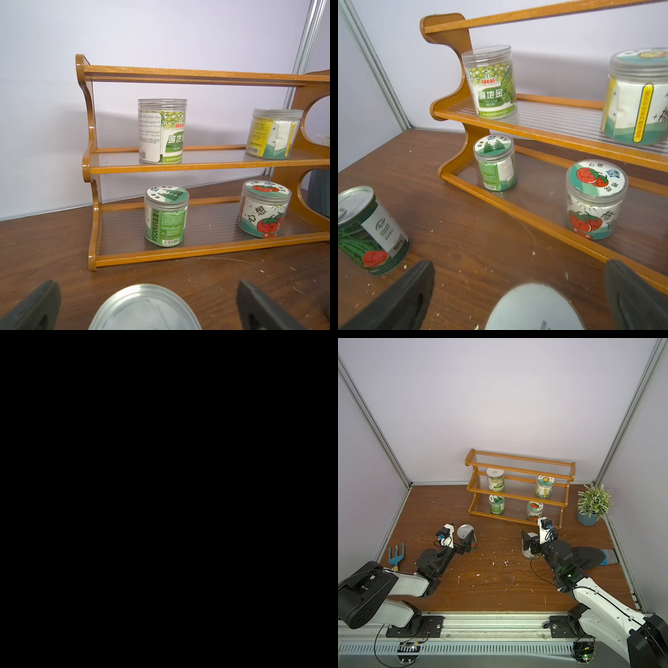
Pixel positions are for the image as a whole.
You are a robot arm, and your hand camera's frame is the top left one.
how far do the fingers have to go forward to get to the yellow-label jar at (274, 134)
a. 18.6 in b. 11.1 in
b.

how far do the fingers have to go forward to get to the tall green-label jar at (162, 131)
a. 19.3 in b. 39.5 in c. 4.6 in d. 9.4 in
d.

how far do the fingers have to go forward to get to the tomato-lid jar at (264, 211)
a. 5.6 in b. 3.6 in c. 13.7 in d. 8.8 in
d.

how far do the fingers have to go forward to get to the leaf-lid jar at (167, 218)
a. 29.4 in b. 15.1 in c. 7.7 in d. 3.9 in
c.

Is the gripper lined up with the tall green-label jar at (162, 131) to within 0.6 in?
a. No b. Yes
a.

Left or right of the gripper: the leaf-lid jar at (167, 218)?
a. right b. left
a.

